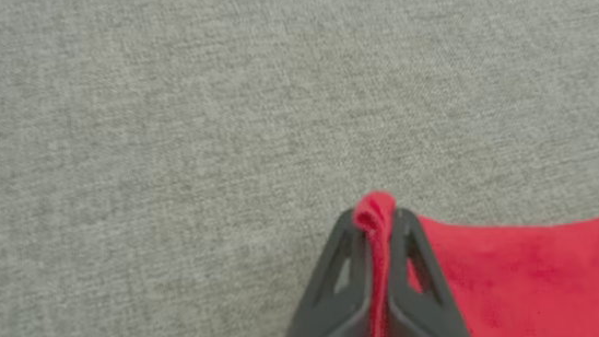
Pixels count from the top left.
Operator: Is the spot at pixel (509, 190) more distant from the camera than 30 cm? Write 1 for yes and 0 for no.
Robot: 0
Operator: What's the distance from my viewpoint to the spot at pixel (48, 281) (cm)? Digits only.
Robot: 11.6
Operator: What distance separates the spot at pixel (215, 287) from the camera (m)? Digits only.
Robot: 0.117
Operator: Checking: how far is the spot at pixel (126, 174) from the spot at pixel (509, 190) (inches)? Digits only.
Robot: 3.7
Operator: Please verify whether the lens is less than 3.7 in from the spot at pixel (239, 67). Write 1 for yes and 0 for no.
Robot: 0
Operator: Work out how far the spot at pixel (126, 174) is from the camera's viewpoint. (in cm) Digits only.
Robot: 13.0
